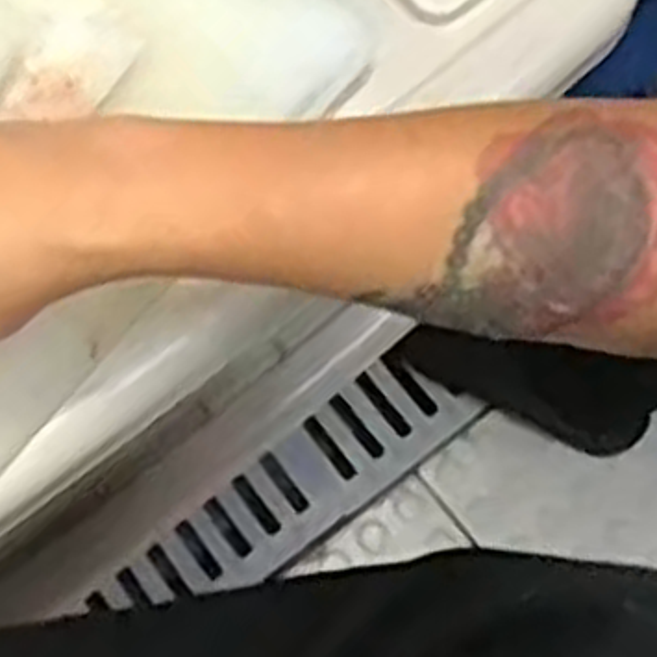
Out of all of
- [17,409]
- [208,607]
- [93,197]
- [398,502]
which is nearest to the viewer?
[93,197]

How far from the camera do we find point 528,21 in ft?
1.657

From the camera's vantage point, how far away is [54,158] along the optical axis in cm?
34.4

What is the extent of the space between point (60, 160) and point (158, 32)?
0.133 meters

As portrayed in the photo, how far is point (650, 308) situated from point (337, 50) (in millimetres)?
164

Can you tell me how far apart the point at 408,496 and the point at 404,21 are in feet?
2.243

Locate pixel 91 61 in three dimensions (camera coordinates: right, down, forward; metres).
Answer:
(-0.084, -0.094, 0.443)

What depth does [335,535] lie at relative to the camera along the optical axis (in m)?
1.135

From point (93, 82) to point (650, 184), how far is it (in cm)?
19.8

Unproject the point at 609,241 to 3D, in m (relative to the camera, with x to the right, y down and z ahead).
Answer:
(0.076, -0.024, 0.355)

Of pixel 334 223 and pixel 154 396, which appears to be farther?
pixel 154 396

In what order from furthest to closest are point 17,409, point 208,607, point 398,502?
point 398,502 > point 208,607 > point 17,409

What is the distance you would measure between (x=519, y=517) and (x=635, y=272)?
2.602 ft

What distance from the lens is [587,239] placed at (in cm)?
35.5

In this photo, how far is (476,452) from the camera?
3.748 ft

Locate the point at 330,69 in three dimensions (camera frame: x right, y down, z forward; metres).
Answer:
(0.001, -0.096, 0.471)

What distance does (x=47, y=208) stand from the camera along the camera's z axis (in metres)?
0.338

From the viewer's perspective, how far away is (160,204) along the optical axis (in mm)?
342

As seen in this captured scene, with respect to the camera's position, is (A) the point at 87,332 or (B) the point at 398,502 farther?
(B) the point at 398,502

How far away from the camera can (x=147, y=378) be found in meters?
0.435

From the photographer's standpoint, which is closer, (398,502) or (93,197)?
(93,197)

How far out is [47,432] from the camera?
422 mm

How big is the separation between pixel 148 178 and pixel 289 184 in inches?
1.56
